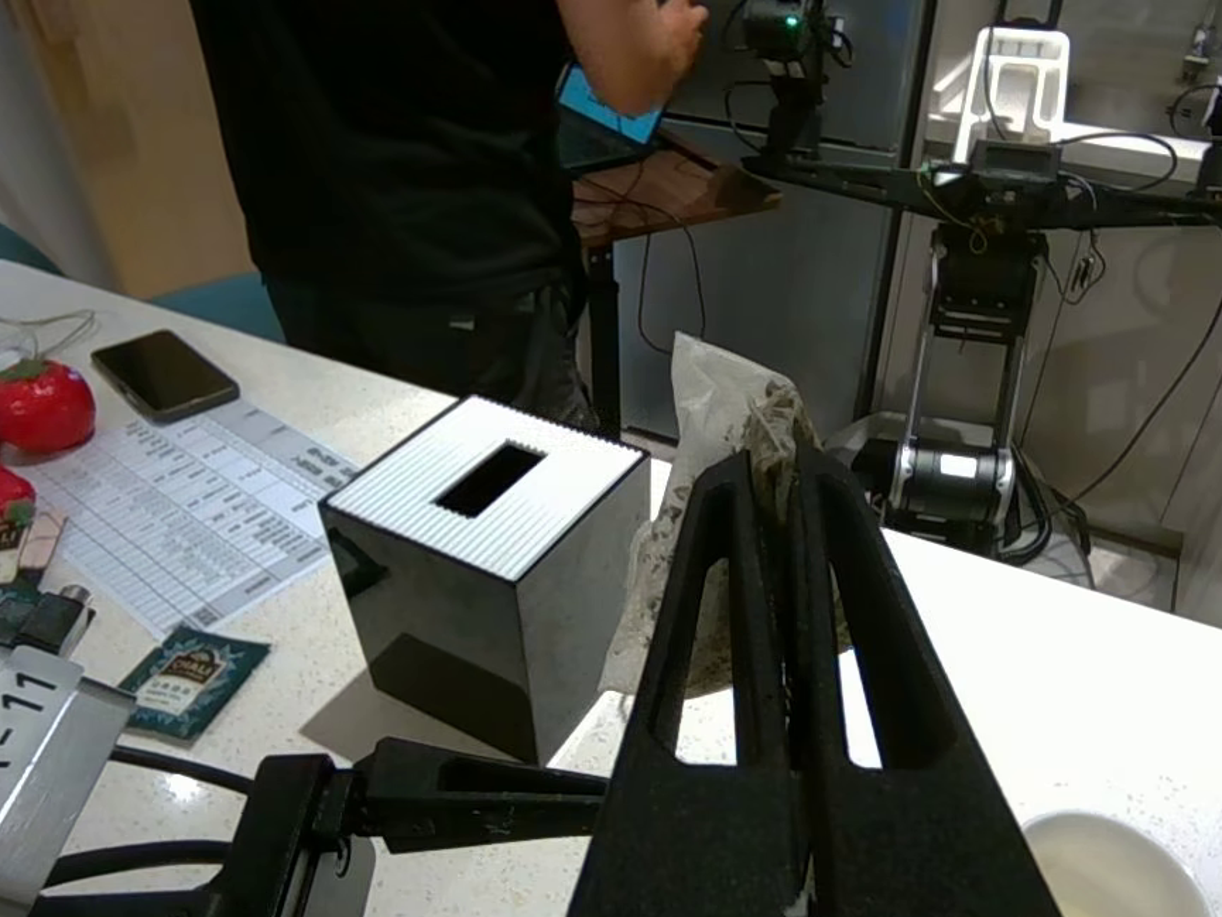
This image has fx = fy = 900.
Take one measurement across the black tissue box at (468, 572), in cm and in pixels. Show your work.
Real span: about 19.7 cm
Edge pixels: (423, 713), (520, 412)
Span in pixels = sqrt((520 - 423)^2 + (713 - 412)^2) = 316 px
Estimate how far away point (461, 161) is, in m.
0.89
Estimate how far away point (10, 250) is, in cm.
120.6
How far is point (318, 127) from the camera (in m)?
0.85
